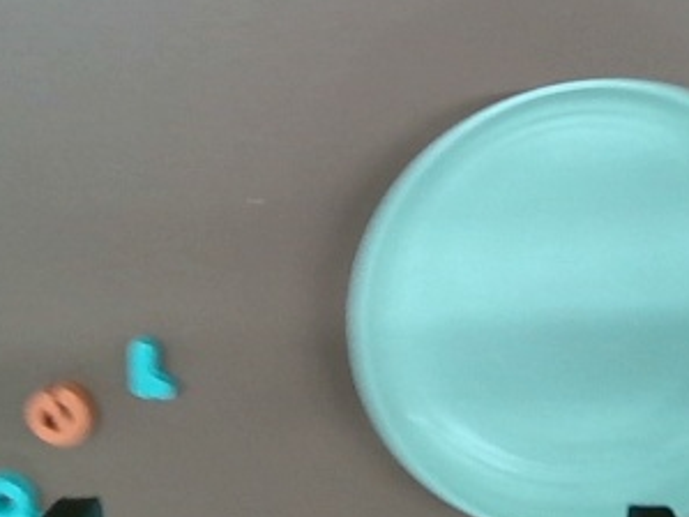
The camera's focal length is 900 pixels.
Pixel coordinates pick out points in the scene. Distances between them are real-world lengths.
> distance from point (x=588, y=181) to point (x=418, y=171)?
7.6 cm.
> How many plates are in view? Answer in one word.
One
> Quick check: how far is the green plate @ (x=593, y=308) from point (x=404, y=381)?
8.7 cm.
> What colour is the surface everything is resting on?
The surface is a brownish grey.
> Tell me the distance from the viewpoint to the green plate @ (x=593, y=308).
37.9 cm.
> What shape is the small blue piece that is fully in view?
Like a letter L
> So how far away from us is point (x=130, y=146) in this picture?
37.8 cm.
